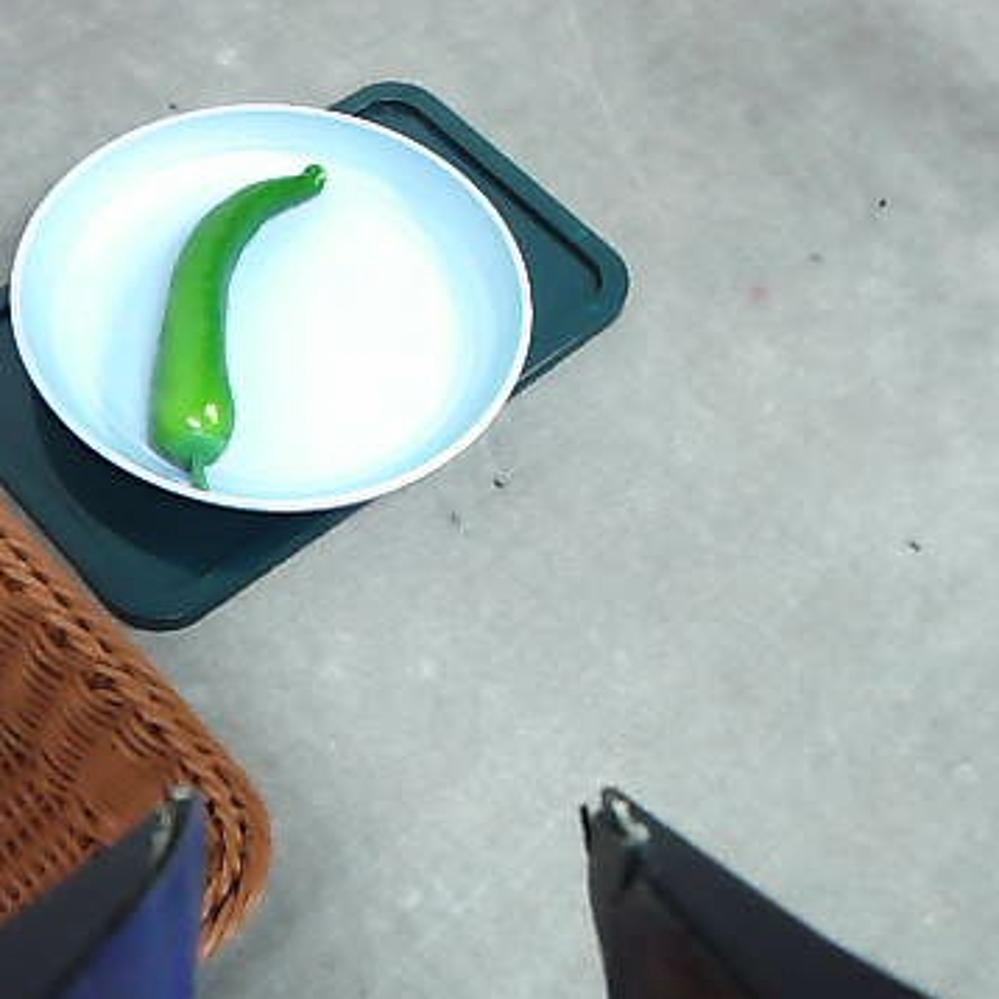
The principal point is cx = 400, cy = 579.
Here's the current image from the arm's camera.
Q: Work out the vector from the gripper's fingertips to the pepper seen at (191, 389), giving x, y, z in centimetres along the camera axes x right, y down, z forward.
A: -7.7, -9.9, 33.5
